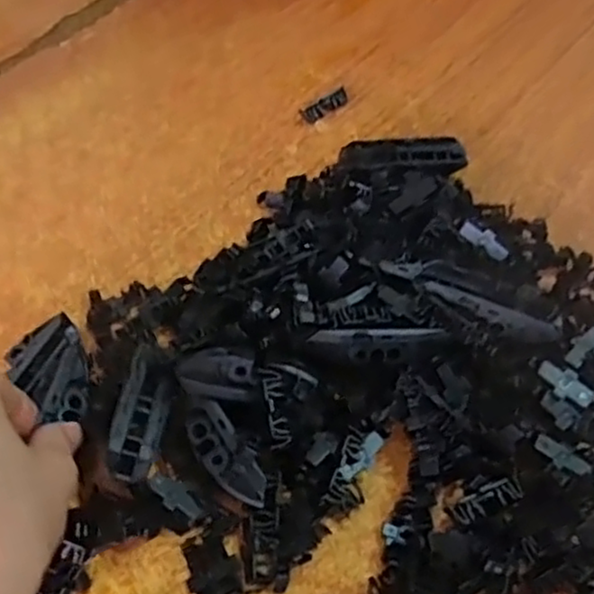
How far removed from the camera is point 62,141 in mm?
453

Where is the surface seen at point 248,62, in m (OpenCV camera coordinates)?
(-0.033, -0.161, 0.490)

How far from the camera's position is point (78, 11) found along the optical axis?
1.728 ft

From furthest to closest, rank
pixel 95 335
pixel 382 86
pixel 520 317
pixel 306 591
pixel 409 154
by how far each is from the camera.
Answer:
pixel 382 86 → pixel 409 154 → pixel 95 335 → pixel 520 317 → pixel 306 591

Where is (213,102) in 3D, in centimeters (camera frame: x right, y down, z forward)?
(-5.5, -12.8, 46.8)

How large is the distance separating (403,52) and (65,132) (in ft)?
0.767

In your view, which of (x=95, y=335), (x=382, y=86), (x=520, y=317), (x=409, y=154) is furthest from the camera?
(x=382, y=86)

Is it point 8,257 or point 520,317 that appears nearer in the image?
point 520,317

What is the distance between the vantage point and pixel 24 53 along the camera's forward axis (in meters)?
0.505

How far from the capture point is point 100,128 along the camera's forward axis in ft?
1.503

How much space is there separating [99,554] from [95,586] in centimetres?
1.3

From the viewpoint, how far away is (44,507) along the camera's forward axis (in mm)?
246

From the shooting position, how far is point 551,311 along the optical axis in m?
0.342

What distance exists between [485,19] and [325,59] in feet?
0.397

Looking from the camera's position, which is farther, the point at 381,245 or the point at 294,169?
the point at 294,169

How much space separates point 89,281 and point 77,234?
0.115ft

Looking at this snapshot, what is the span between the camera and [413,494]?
1.046ft

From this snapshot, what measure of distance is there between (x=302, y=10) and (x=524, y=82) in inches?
6.66

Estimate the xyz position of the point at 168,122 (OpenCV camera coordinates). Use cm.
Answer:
(-8.3, -11.2, 46.0)

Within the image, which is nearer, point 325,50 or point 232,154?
point 232,154

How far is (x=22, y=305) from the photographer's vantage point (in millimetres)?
385

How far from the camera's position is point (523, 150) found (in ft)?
1.436

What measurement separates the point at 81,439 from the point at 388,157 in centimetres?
22.6
